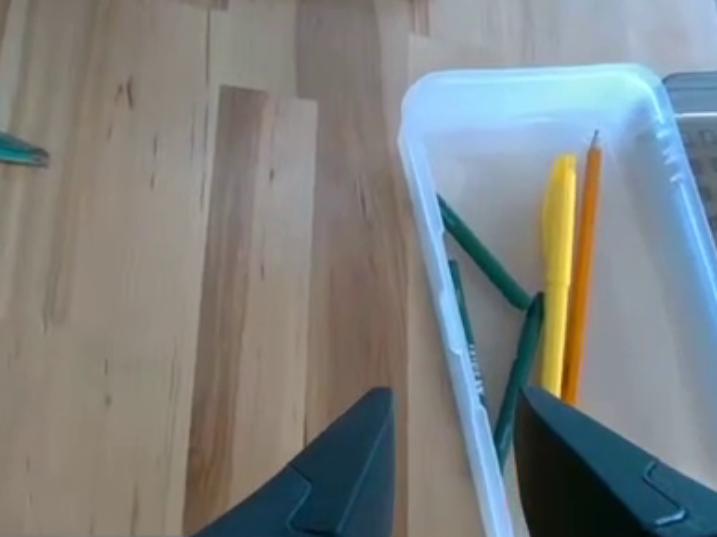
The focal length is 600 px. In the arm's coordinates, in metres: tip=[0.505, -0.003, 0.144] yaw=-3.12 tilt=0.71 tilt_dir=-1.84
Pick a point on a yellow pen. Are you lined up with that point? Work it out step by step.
Yellow pen: at (554, 249)
Where the gripper would land if it went straight down: (335, 460)
Offset right in the picture ≈ 0.098 m
Offset up in the picture ≈ 0.097 m
Picture right, in the arm's axes = (cos(yaw), sin(yaw)) = (cos(-3.12), sin(-3.12)) = (-1.000, -0.022)
Picture up, in the arm's axes = (-sin(yaw), cos(yaw)) = (0.022, -1.000)
Move = offset right * picture right + offset up * picture up = 0.098 * (-1.000, -0.022) + 0.097 * (0.022, -1.000) = (-0.096, -0.099) m
Target = tip + move = (0.505, -0.003) + (-0.096, -0.099) = (0.409, -0.102) m
Length of the move = sqrt((-0.096)^2 + (-0.099)^2) = 0.138 m
Lined up (within 0.02 m)? 0.138 >= 0.02, so no
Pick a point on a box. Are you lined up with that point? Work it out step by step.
Box: at (424, 212)
Where the gripper would land if it went straight down: (335, 460)
Offset right in the picture ≈ 0.030 m
Offset up in the picture ≈ 0.100 m
Picture right, in the arm's axes = (cos(yaw), sin(yaw)) = (cos(-3.12), sin(-3.12)) = (-1.000, -0.022)
Picture up, in the arm's axes = (-sin(yaw), cos(yaw)) = (0.022, -1.000)
Move = offset right * picture right + offset up * picture up = 0.030 * (-1.000, -0.022) + 0.100 * (0.022, -1.000) = (-0.028, -0.101) m
Target = tip + move = (0.505, -0.003) + (-0.028, -0.101) = (0.477, -0.104) m
Length of the move = sqrt((-0.028)^2 + (-0.101)^2) = 0.105 m
Lined up (within 0.02 m)? 0.105 >= 0.02, so no
